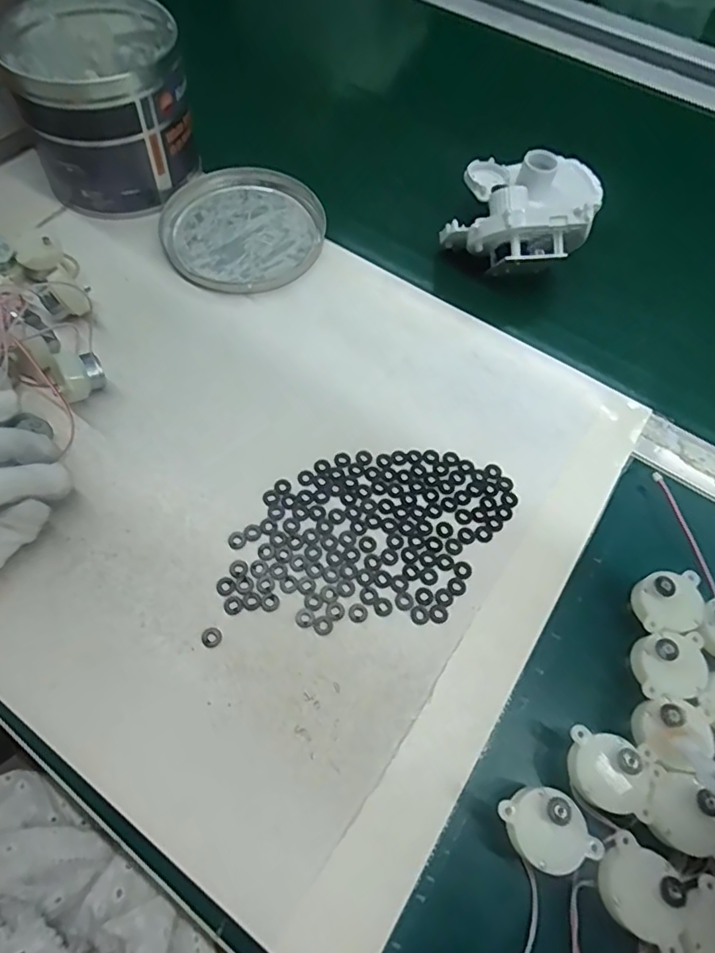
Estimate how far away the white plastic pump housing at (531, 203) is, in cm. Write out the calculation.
Opposite edges: (440, 231), (591, 231)
True span ~ 12.0 cm
Span in the image = 591 - 440 = 151 px
Focal length ~ 530 px
Distance from the camera = focal length * true span / span in the image = 530 * 12.0 / 151 = 42.1 cm
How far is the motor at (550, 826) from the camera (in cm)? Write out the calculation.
Opposite edges: (519, 790), (575, 872)
True span ~ 4.6 cm
Span in the image = sqrt((575 - 519)**2 + (872 - 790)**2) = 99 px
Distance from the camera = focal length * true span / span in the image = 530 * 4.6 / 99 = 24.6 cm
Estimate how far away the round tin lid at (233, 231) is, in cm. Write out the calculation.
Opposite edges: (159, 230), (326, 230)
True span ~ 13.7 cm
Span in the image = 326 - 159 = 167 px
Distance from the camera = focal length * true span / span in the image = 530 * 13.7 / 167 = 43.5 cm
